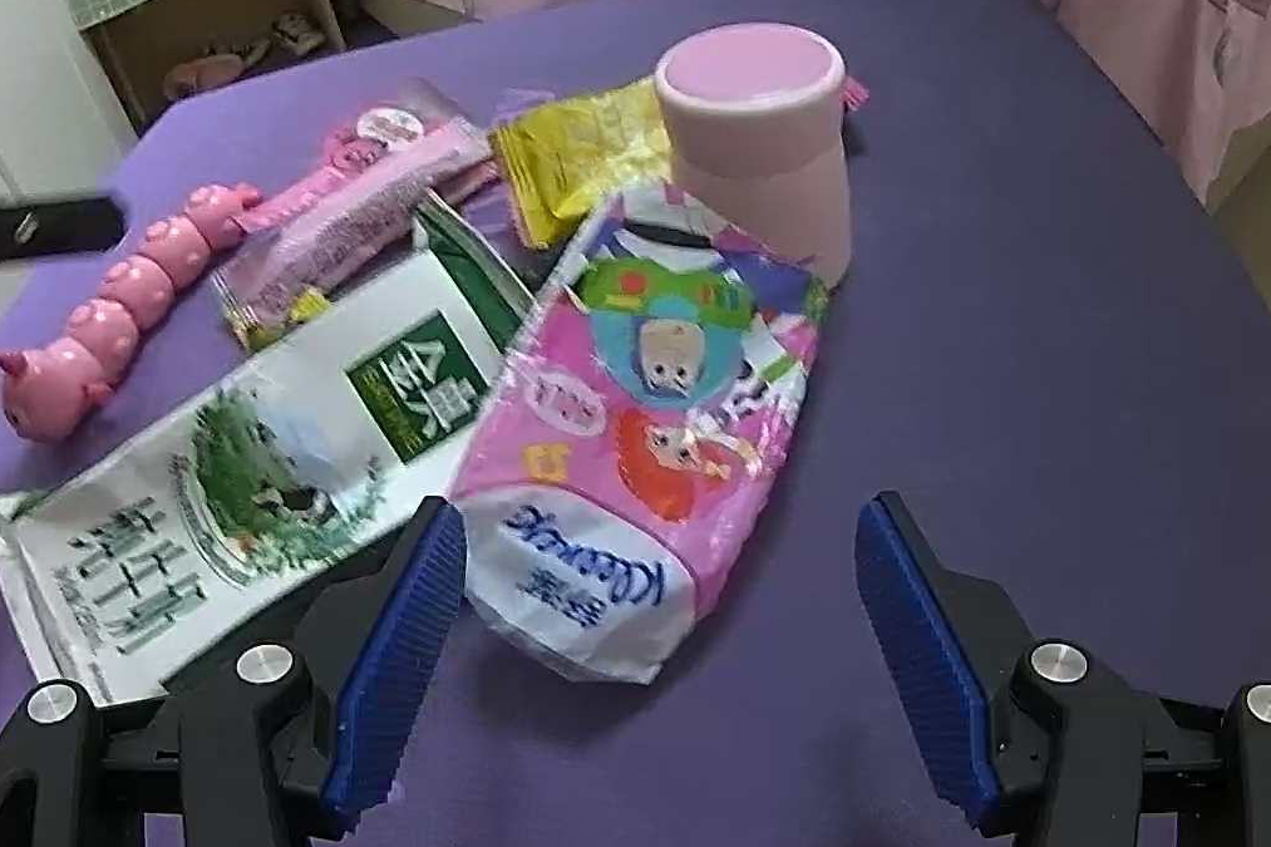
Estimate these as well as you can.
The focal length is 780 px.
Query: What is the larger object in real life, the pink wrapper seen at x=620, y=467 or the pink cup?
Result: the pink wrapper
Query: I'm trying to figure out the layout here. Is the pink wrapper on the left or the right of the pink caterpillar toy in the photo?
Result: right
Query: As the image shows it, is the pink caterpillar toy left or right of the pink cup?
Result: left
